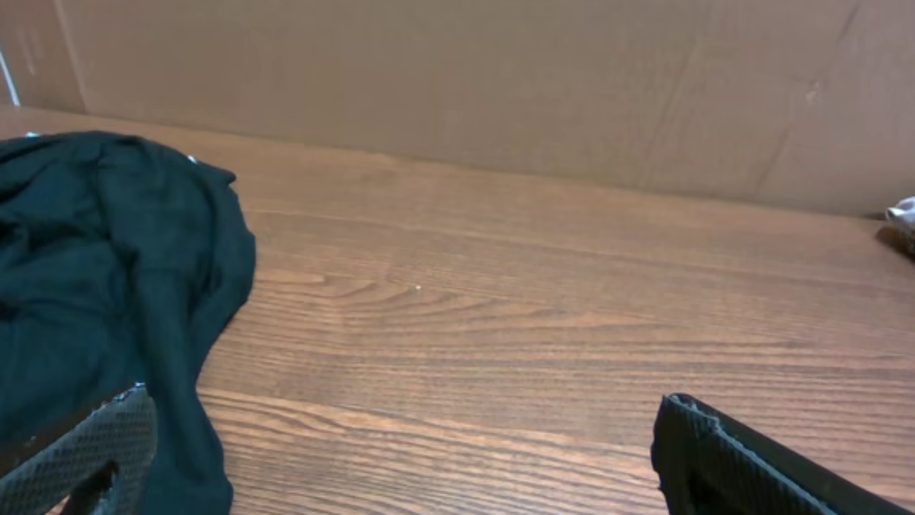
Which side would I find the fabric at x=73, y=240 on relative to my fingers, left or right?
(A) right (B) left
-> B
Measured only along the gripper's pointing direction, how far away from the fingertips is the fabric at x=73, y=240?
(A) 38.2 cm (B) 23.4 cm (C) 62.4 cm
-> B
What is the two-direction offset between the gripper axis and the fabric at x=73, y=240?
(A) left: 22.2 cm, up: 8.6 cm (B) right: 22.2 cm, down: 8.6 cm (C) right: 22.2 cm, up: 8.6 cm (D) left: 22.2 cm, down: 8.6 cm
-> D
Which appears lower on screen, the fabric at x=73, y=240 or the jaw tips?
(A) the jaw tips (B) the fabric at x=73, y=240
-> A
